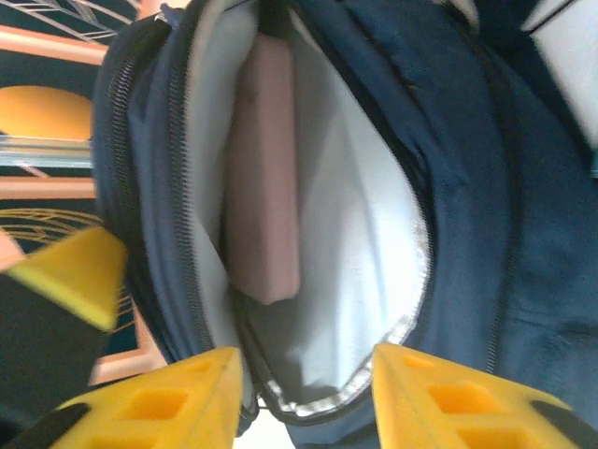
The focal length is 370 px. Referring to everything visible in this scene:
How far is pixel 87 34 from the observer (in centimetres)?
51.1

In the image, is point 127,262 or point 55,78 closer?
point 127,262

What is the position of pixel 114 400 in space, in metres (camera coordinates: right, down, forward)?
(-0.033, 0.031, 0.065)

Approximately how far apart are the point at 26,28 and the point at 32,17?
22 mm

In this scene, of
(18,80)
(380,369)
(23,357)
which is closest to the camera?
(380,369)

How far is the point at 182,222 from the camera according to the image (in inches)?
5.51

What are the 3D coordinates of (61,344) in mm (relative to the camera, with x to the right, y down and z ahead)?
(-74, 36, 115)

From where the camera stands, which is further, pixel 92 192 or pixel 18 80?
pixel 92 192

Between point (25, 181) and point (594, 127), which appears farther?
point (25, 181)

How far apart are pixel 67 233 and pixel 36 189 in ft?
0.328

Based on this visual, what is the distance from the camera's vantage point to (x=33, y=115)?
0.631m

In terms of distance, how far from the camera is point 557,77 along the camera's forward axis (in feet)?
0.596

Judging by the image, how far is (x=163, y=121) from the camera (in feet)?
0.441

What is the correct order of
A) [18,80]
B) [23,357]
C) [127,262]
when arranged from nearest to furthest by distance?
1. [23,357]
2. [127,262]
3. [18,80]

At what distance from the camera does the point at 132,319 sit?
68.4 centimetres

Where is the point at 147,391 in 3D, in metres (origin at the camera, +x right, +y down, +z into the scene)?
(-0.029, 0.031, 0.070)

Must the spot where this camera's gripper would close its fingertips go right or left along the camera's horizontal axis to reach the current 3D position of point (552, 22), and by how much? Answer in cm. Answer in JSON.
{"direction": "right", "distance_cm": 12.6}

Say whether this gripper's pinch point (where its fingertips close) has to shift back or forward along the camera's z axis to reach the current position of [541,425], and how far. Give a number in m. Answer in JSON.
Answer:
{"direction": "back", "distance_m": 0.037}

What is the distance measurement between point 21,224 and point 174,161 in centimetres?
68.4

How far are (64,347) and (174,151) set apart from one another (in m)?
0.075

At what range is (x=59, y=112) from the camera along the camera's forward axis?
0.637 metres

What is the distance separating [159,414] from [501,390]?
6.5cm

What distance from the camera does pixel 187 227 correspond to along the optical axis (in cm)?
14.1

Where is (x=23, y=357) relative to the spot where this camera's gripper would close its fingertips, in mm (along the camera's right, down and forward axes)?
(-83, 4, 15)

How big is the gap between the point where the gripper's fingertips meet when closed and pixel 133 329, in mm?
679

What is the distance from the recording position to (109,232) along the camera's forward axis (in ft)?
0.516
